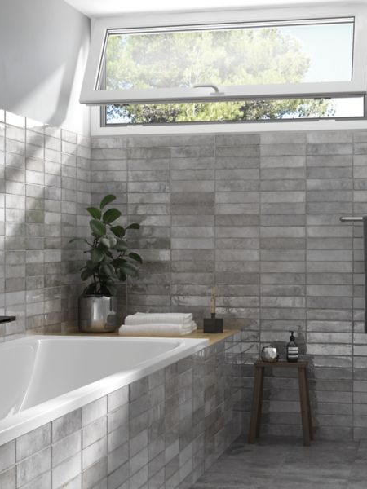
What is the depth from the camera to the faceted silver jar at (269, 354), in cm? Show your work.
Edge pixels: (260, 354), (278, 354)
Real size parallel to the image plane ≈ 9.8 cm
Size in the image = 278 − 260 = 18 px
Focal length ≈ 850 px
Distance = focal length × real size / size in the image = 850 × 9.8 / 18 = 462.8 cm
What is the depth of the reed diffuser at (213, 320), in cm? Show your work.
Edge pixels: (213, 288), (213, 334)
Real size parallel to the image plane ≈ 24.8 cm
Size in the image = 334 − 288 = 46 px
Distance = focal length × real size / size in the image = 850 × 24.8 / 46 = 458.3 cm
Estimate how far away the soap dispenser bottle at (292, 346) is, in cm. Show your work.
Edge pixels: (292, 330), (292, 362)
Real size parallel to the image plane ≈ 17.2 cm
Size in the image = 362 − 330 = 32 px
Distance = focal length × real size / size in the image = 850 × 17.2 / 32 = 456.9 cm
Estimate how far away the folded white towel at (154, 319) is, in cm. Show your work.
Edge pixels: (124, 318), (193, 317)
Real size parallel to the image plane ≈ 37.2 cm
Size in the image = √((193 − 124)² + (318 − 317)²) = 69 px
Distance = focal length × real size / size in the image = 850 × 37.2 / 69 = 458.3 cm
